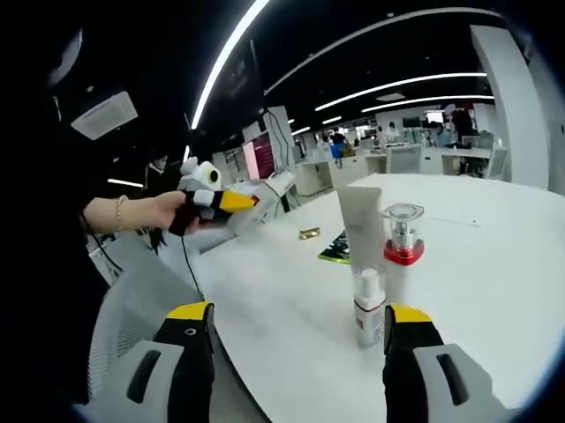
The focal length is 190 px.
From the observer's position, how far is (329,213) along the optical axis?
68.4 centimetres

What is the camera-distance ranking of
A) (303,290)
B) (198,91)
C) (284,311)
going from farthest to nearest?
(198,91), (303,290), (284,311)

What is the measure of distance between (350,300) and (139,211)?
1.321 feet

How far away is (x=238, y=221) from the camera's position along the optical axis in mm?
252

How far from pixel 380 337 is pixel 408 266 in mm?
119

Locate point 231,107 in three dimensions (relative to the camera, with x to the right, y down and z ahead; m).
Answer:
(-0.316, -0.575, 0.785)

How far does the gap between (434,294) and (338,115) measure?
228.52 inches

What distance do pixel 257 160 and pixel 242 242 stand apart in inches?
19.26

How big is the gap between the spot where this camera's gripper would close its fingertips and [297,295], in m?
0.213

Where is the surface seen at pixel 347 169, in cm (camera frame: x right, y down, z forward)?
(87.3, -81.4, 286.8)

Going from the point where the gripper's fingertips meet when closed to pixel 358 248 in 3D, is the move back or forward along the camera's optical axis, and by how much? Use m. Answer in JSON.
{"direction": "forward", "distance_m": 0.080}

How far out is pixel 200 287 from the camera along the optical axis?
423 mm

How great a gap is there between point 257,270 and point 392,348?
0.410 metres

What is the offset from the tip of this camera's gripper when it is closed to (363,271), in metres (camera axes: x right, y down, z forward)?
(0.055, -0.005, 0.037)

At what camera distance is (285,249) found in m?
0.510

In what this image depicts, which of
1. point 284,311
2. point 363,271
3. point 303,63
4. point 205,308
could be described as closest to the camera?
point 205,308

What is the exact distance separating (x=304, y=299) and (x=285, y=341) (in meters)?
0.093

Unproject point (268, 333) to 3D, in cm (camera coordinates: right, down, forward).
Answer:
(-3.9, 18.0, 25.2)

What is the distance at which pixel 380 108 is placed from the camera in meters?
4.507

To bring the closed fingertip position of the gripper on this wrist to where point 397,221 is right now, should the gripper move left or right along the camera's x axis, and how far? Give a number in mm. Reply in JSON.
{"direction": "right", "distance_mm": 85}

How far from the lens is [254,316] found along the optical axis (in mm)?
294

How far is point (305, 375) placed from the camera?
16.9 cm

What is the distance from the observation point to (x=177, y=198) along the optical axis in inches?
10.91

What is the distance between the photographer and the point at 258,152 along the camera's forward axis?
0.895 m

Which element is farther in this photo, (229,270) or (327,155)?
(327,155)

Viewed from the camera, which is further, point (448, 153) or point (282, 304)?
point (448, 153)

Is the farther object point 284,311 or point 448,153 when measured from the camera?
point 448,153
